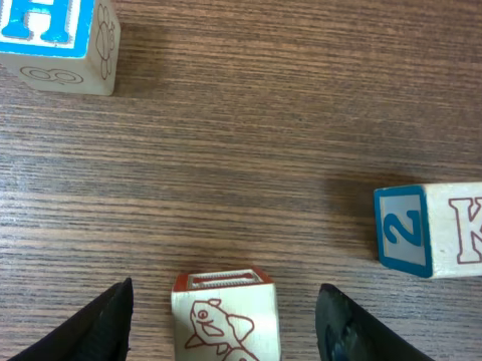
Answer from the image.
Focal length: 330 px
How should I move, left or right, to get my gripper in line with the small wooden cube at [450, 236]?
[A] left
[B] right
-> [B] right
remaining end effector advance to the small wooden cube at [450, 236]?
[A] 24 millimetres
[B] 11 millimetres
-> [B] 11 millimetres
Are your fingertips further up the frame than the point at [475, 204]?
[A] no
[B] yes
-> [A] no
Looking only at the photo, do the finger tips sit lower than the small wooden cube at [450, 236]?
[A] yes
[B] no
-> [A] yes
